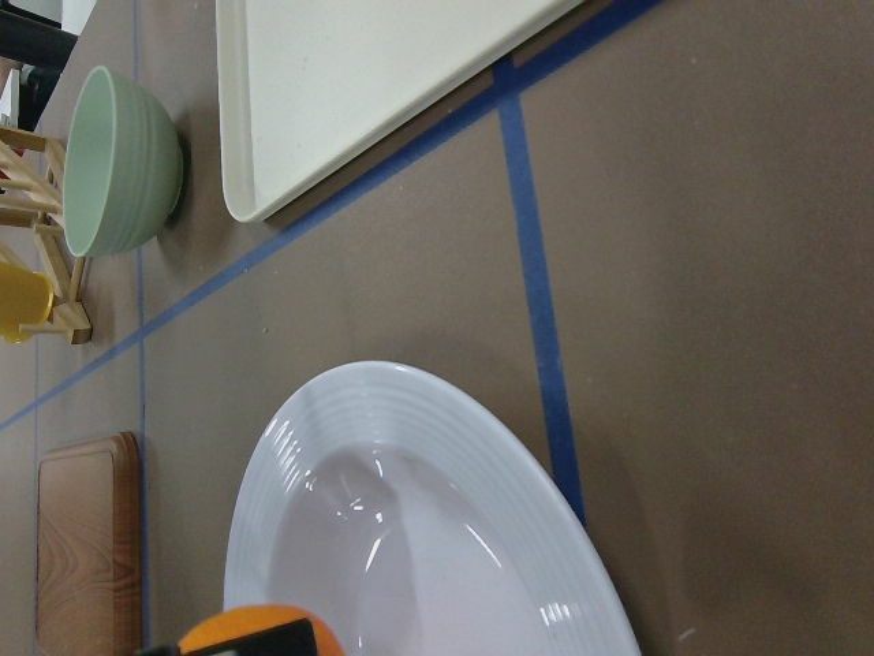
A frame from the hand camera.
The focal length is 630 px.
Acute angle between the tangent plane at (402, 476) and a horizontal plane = 38°
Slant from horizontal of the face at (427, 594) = 2°
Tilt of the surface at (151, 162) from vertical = 22°
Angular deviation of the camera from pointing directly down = 48°
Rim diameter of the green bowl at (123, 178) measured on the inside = 128 millimeters
